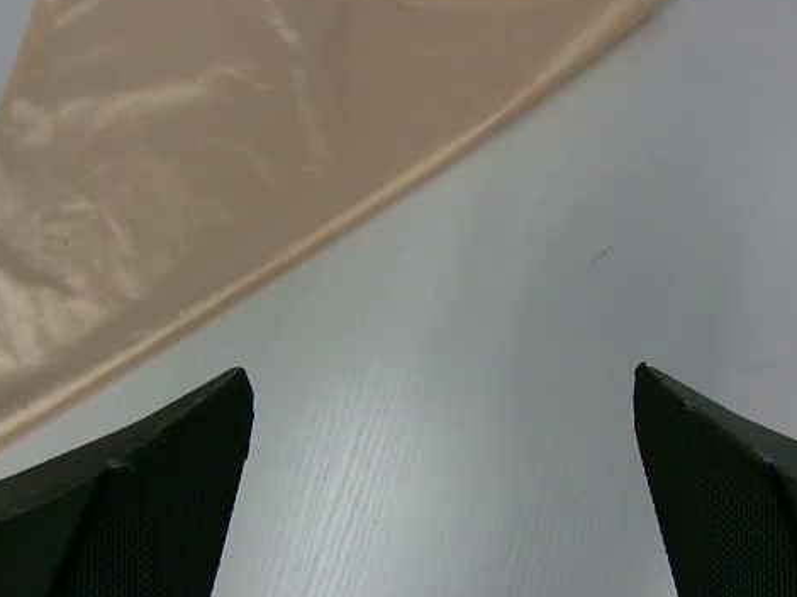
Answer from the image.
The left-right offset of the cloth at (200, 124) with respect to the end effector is 16.8 cm to the left.
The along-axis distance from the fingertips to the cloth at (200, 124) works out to 30.5 cm.
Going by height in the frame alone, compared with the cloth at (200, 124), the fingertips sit lower.
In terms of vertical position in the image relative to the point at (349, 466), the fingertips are further up.
